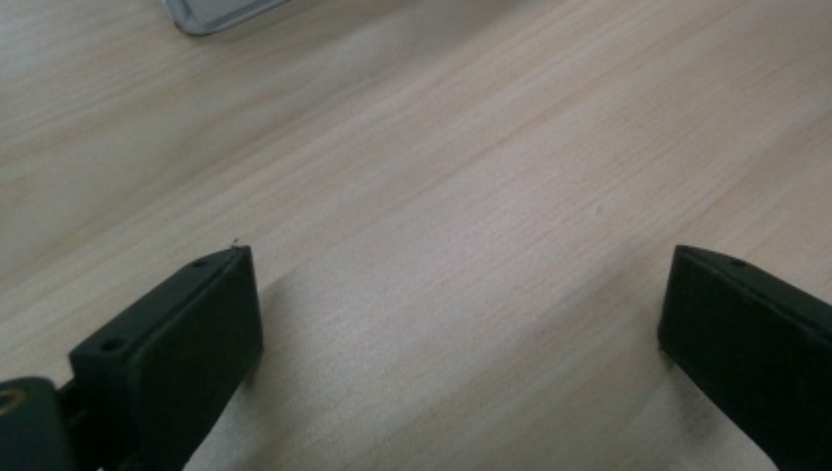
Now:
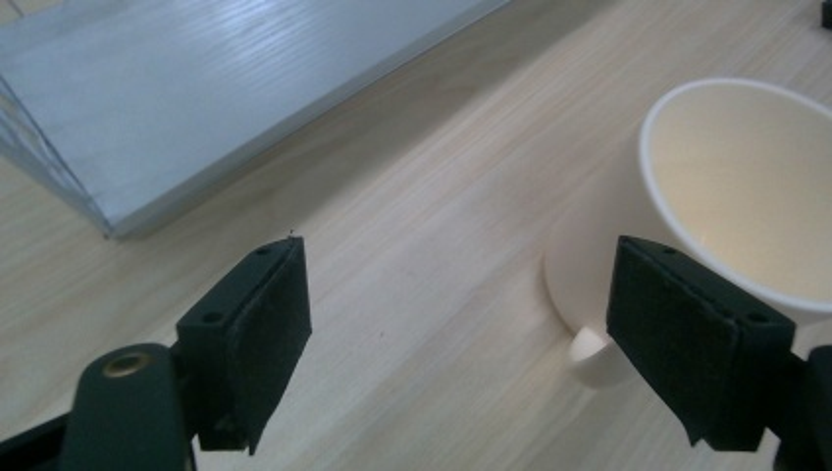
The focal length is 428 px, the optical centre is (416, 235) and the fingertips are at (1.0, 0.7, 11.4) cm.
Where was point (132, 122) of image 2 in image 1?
out of view
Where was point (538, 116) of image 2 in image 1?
out of view
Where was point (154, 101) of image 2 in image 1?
out of view
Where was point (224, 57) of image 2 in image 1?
out of view
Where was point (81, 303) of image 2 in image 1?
[136, 116]
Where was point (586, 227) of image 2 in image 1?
out of view
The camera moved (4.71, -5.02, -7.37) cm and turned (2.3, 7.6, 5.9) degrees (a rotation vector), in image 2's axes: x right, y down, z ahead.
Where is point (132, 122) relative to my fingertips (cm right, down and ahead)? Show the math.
Match in image 1: out of view, so can't triangulate
Estimated depth ≈ 21.1 cm
Right of the camera ≈ -14.2 cm
Down from the camera ≈ -5.7 cm
Offset = (right, down, depth) - fingertips = (-14.2, -5.7, 21.1) - (1.0, 0.7, 11.4) = (-15.2, -6.4, 9.7) cm
Would the fingertips close on that exact spot? no
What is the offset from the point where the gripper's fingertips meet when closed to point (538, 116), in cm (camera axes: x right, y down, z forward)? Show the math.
Match in image 1: out of view, so can't triangulate
Estimated depth ≈ 25.4 cm
Right of the camera = (x - centre x) * depth / focal length = (538 - 416) * 25.4 / 428 = 7.2 cm
Down from the camera = (y - centre y) * depth / focal length = (116 - 235) * 25.4 / 428 = -7.1 cm
Offset = (right, down, depth) - fingertips = (7.2, -7.1, 25.4) - (1.0, 0.7, 11.4) = (6.2, -7.8, 14.0) cm
Would the fingertips close on that exact spot? no
